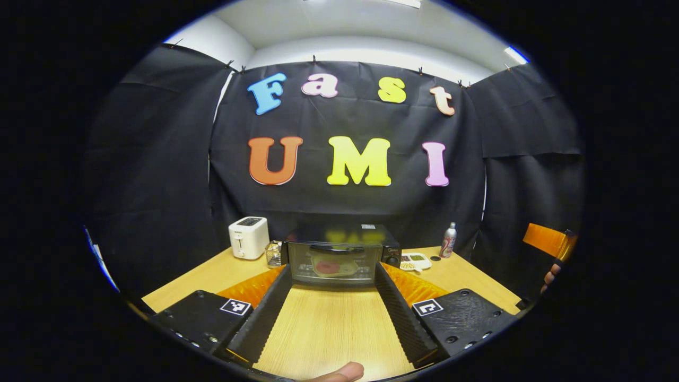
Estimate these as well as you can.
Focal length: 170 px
The surface at 320,297 is how far from the camera? In mm, please. Digits only.
388

Report the depth value at the surface at 345,120. In mm, please. Digits only.
834

Is the oven located at 339,255 less than 800 mm out from the lens?
Yes.

How far does the camera sit from the toaster located at 248,237? In mm, please. Digits only.
534

Report the depth value at the surface at 234,83. In mm, please. Digits only.
744

Estimate the real-world distance between the surface at 413,112 and the oven located at 339,255. In mm, please. Digits only.
964

Q: distance between the toaster located at 248,237 and the surface at 428,150? In mm, please. Digits only.
972

